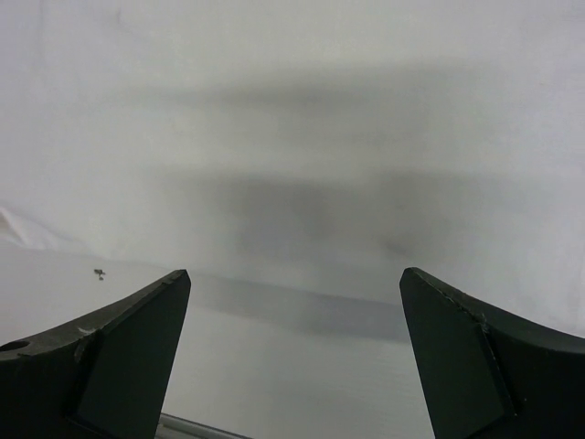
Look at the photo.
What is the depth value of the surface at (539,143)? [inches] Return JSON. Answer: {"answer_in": 5.8}
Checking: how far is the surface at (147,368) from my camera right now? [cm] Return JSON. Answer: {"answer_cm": 10.7}
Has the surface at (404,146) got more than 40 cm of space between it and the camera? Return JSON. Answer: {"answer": false}
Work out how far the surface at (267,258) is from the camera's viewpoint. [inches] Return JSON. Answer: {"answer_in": 8.1}
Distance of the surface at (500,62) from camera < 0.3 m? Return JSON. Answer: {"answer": true}
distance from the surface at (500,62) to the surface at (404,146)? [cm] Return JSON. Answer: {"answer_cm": 4.9}
